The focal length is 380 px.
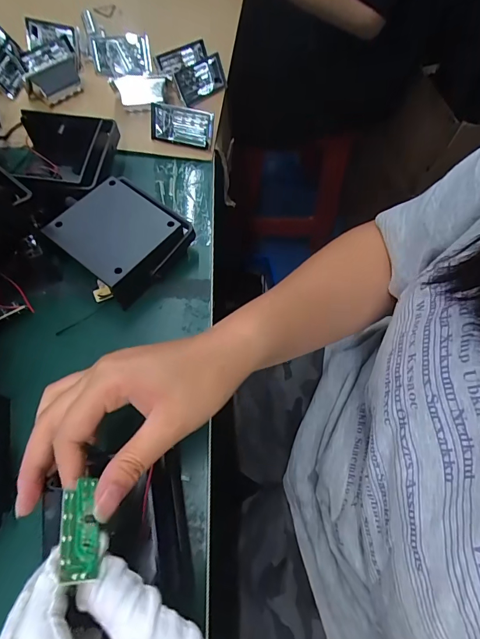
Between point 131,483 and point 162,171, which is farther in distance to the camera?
point 162,171

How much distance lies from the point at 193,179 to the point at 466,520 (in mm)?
354

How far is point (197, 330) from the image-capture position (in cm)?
32.2

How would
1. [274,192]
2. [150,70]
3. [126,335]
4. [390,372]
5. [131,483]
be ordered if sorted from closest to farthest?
[131,483]
[390,372]
[126,335]
[150,70]
[274,192]

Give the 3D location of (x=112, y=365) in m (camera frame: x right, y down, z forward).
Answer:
(-0.070, 0.025, 0.211)

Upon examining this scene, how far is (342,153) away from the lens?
87.9cm

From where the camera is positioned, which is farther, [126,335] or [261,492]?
[261,492]

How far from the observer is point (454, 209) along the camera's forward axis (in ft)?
0.88

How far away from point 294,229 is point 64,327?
3.033ft

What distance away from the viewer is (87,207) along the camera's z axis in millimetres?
324

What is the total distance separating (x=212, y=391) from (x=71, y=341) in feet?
0.50

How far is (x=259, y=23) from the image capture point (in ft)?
2.05

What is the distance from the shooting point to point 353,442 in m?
0.38

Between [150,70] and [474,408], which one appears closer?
[474,408]

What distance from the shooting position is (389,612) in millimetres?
250

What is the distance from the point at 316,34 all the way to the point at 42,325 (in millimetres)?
595

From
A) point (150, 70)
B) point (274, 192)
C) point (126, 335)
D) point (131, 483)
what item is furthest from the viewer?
point (274, 192)

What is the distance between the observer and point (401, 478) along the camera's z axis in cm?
24.2

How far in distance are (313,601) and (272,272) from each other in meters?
0.93

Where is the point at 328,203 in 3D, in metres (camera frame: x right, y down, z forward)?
(0.236, -0.309, 1.021)

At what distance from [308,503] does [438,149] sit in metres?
0.79

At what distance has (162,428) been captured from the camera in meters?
0.21

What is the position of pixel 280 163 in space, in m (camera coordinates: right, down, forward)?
(0.148, -0.571, 1.400)
